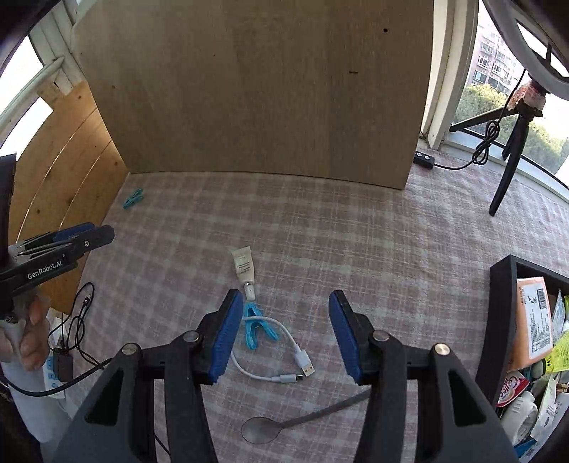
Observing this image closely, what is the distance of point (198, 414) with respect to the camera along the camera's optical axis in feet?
0.14

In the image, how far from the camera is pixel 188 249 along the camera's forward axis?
0.909 feet

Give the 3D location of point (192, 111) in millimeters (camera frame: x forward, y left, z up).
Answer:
(269, 140, 189)

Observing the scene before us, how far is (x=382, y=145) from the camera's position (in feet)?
0.77

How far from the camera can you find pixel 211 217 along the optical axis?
0.29m

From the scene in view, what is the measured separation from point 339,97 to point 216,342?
0.25 metres

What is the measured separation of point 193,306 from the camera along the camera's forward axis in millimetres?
241

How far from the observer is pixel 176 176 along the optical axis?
35.0 centimetres

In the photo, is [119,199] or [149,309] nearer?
[149,309]

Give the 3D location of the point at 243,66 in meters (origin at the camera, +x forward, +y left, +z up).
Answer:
(0.199, 0.050, 0.204)

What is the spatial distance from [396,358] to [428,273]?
19.9 cm

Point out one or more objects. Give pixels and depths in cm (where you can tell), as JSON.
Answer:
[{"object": "grey spoon", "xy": [279, 426], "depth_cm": 16.7}, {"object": "small white tube", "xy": [245, 269], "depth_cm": 25.3}, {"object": "white USB cable", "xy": [302, 358]}, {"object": "black storage box", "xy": [501, 321]}, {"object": "ring light tripod", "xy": [508, 157]}]

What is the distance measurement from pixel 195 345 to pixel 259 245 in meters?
0.20

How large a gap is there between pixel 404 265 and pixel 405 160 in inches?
5.24

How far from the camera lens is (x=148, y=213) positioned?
32.3 centimetres

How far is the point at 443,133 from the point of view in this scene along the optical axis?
10.54 inches
